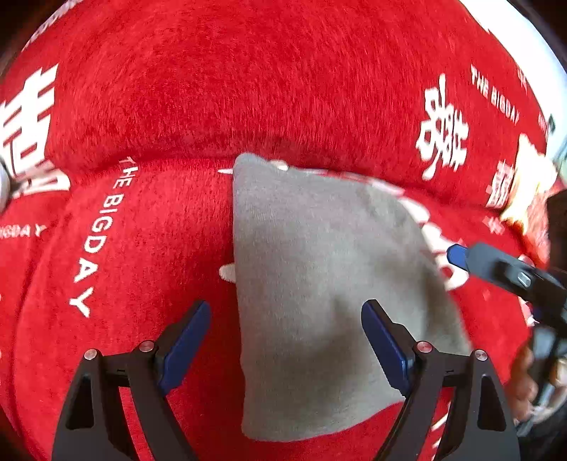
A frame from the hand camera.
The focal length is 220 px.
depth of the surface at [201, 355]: 5.4 inches
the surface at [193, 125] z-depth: 8.7 inches
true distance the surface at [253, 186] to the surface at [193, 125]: 4.8 inches
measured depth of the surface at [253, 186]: 7.9 inches
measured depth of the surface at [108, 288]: 6.0 inches
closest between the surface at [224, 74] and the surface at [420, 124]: the surface at [224, 74]
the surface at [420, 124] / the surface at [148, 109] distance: 14.9 inches
